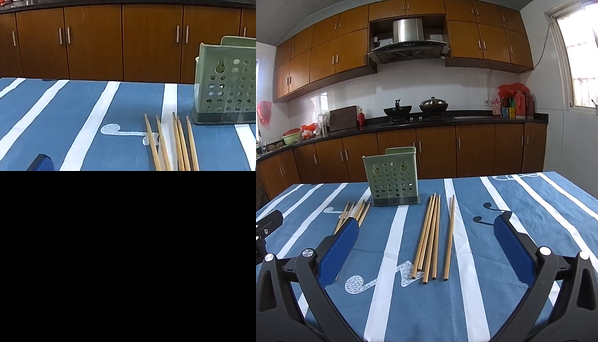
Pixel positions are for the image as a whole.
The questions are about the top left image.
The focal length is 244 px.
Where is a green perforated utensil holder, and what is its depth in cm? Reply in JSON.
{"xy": [234, 84], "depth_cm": 38.9}
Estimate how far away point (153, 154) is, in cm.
34.1
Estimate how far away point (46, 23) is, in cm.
145.8
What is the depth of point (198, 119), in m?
0.418
